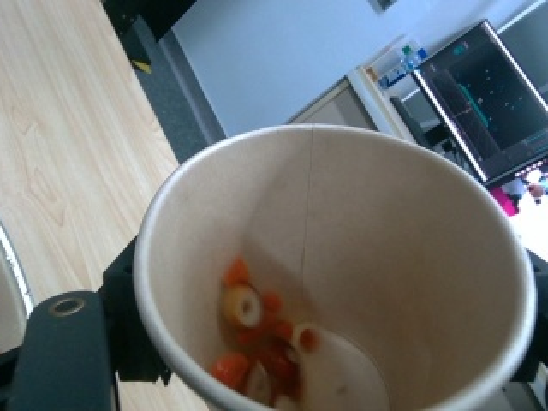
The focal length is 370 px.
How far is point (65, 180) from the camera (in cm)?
36.3
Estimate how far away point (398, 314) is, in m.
0.108
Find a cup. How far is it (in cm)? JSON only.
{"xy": [398, 223], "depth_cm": 10.1}
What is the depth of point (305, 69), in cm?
148.5
